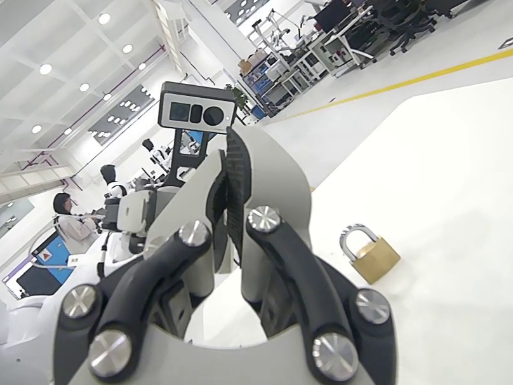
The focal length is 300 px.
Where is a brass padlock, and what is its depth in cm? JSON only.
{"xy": [377, 256], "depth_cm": 30.6}
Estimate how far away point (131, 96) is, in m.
6.458
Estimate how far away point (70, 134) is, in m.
6.340
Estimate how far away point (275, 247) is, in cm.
7.9
